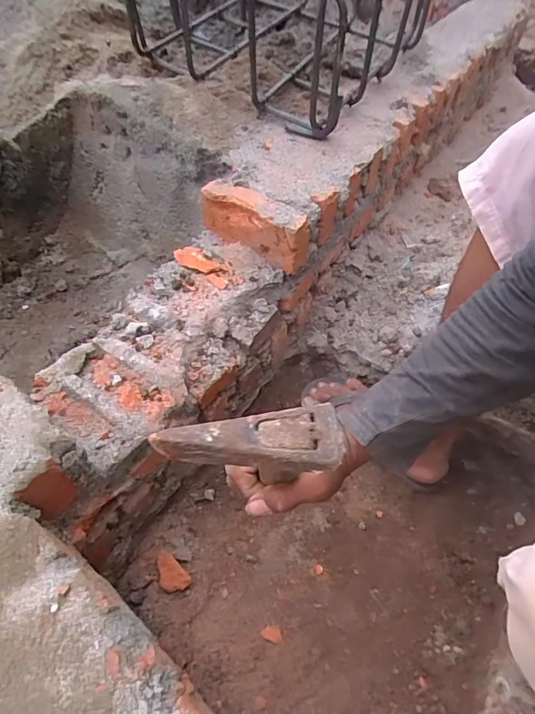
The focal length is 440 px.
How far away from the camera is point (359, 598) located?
0.571 meters

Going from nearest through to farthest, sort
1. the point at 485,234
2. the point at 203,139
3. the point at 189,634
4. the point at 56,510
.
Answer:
1. the point at 56,510
2. the point at 485,234
3. the point at 189,634
4. the point at 203,139

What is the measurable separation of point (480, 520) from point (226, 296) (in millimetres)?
483

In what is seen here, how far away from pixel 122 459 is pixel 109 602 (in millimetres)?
162

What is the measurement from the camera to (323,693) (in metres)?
0.508

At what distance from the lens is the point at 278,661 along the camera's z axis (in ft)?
1.717

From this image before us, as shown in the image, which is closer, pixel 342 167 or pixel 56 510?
pixel 56 510

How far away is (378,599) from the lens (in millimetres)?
571

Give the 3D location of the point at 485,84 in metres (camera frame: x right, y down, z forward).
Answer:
(0.519, -0.649, 1.058)

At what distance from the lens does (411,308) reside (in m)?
0.718

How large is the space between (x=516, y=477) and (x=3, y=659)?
642 mm

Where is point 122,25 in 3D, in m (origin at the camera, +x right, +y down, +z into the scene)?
(-0.268, -0.613, 0.822)

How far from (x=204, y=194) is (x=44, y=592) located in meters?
0.489

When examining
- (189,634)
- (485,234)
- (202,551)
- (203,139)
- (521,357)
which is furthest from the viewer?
(203,139)

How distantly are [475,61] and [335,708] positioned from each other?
1108 mm

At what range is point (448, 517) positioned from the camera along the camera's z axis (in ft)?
2.094

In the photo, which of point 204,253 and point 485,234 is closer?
point 485,234

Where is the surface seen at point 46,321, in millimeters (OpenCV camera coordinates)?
(-392, -63, 789)

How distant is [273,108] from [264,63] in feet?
0.311

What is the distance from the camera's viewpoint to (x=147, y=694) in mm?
274

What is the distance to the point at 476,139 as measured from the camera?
104.3 centimetres

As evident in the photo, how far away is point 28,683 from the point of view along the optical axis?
0.896 ft

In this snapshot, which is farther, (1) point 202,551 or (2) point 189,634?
(1) point 202,551
